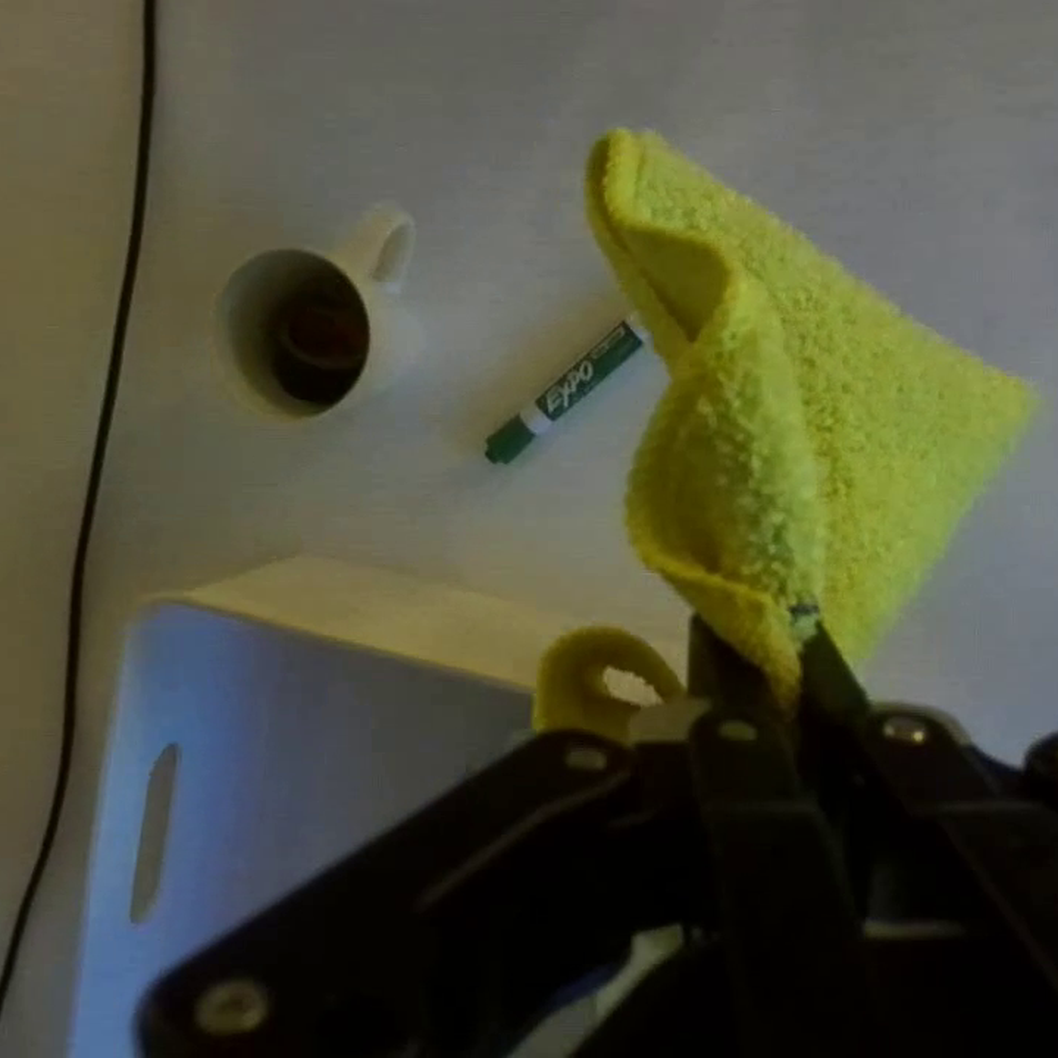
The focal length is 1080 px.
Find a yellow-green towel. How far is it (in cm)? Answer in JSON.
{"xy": [830, 431], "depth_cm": 15.6}
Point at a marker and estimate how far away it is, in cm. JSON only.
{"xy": [563, 391], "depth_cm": 57.0}
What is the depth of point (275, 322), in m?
0.530
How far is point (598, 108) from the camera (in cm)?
56.1
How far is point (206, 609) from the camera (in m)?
0.467
